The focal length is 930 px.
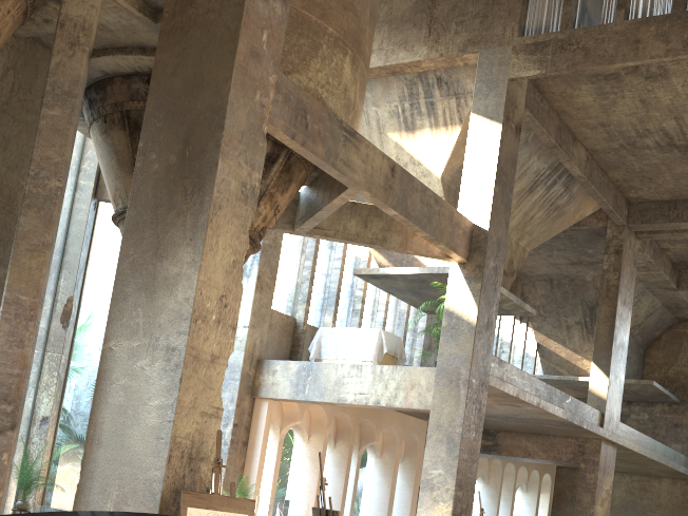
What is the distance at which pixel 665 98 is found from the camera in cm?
1659

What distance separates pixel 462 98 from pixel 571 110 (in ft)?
7.36

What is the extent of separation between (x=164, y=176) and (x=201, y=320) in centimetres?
152

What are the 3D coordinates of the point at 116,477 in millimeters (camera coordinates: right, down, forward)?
(-2068, 1986, 8291)

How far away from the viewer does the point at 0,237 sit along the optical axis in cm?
1087

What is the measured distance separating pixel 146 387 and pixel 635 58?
9.59 m

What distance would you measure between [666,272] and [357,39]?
15.2 m

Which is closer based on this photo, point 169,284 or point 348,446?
point 169,284

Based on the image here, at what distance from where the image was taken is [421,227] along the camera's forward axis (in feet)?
44.8

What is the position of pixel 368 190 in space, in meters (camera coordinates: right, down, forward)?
(0.33, -0.87, 12.49)

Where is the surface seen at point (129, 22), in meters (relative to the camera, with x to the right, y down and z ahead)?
(-2.34, -2.53, 10.67)

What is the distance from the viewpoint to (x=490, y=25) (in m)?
16.1

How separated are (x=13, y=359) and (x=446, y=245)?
7456mm

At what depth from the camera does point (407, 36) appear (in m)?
17.0

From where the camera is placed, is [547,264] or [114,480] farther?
[547,264]

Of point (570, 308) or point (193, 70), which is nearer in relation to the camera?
point (193, 70)

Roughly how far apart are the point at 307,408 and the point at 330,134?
8180 millimetres

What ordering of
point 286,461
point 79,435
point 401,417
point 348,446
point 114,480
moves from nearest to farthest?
point 114,480 < point 348,446 < point 401,417 < point 79,435 < point 286,461

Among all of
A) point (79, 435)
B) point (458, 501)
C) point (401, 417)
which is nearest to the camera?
point (458, 501)

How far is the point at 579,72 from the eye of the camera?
49.2ft

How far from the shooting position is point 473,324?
14.5m

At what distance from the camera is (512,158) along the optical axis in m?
15.7

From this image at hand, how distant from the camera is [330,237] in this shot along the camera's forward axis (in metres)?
14.8
